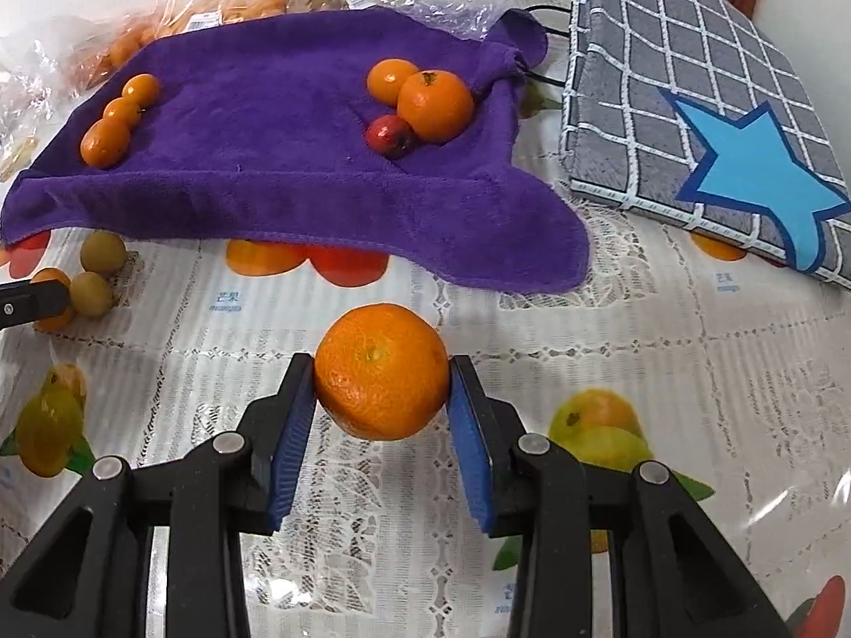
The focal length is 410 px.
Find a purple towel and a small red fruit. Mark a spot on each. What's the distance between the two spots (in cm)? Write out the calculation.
Purple towel: pixel (252, 145), depth ≈ 24.1 cm
Small red fruit: pixel (389, 133), depth ≈ 20.7 cm
Difference in the image plane ≈ 8.5 cm
Depth difference = 24.1 − 20.7 = 3.4 cm
Distance = √(difference in the image plane² + depth difference²) = √(8.5² + 3.4²) = 9.2 cm
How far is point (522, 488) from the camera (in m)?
0.070
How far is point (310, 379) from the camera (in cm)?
11.0
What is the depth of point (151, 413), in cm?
15.0
